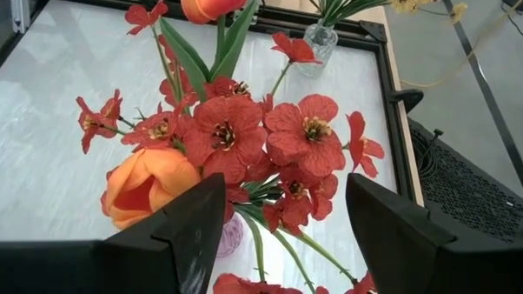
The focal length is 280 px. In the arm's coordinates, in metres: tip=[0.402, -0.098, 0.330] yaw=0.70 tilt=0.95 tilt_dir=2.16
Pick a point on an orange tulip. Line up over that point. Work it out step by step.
Orange tulip: pixel (155, 175)
Spot straight below the gripper: (267, 223)
Gap right in the picture ≈ -0.048 m
Gap up in the picture ≈ -0.003 m
Picture right, in the arm's axes = (cos(yaw), sin(yaw)) = (cos(0.70), sin(0.70)) = (0.765, 0.644)
Picture up, in the arm's axes = (-sin(yaw), cos(yaw)) = (-0.644, 0.765)
Move = gap right · picture right + gap up · picture up = -0.048 · (0.765, 0.644) + (-0.003) · (-0.644, 0.765) = (-0.035, -0.033) m
Goal = tip + move = (0.402, -0.098) + (-0.035, -0.033) = (0.367, -0.131) m
Distance to move = √((-0.035)² + (-0.033)²) = 0.048 m
Lined up before moving (within 0.02 m)? 0.048 ≥ 0.02, so no
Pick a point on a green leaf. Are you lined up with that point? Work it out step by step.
Green leaf: pixel (235, 37)
Spot straight below the gripper: (267, 223)
Gap right in the picture ≈ -0.025 m
Gap up in the picture ≈ 0.097 m
Picture right, in the arm's axes = (cos(yaw), sin(yaw)) = (cos(0.70), sin(0.70)) = (0.765, 0.644)
Picture up, in the arm's axes = (-sin(yaw), cos(yaw)) = (-0.644, 0.765)
Move = gap right · picture right + gap up · picture up = -0.025 · (0.765, 0.644) + 0.097 · (-0.644, 0.765) = (-0.082, 0.058) m
Goal = tip + move = (0.402, -0.098) + (-0.082, 0.058) = (0.320, -0.040) m
Distance to move = √((-0.082)² + 0.058²) = 0.100 m
Lined up (within 0.02 m)? 0.100 ≥ 0.02, so no
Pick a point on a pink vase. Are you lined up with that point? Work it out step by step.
Pink vase: pixel (233, 230)
Spot straight below the gripper: (267, 223)
Gap right in the picture ≈ -0.005 m
Gap up in the picture ≈ 0.063 m, after correcting for the viewing angle (in raw pixels, the point is below the landing spot)
Picture right, in the arm's axes = (cos(yaw), sin(yaw)) = (cos(0.70), sin(0.70)) = (0.765, 0.644)
Picture up, in the arm's axes = (-sin(yaw), cos(yaw)) = (-0.644, 0.765)
Move = gap right · picture right + gap up · picture up = -0.005 · (0.765, 0.644) + 0.063 · (-0.644, 0.765) = (-0.044, 0.045) m
Goal = tip + move = (0.402, -0.098) + (-0.044, 0.045) = (0.358, -0.053) m
Distance to move = √((-0.044)² + 0.045²) = 0.063 m
Lined up (within 0.02 m)? 0.063 ≥ 0.02, so no
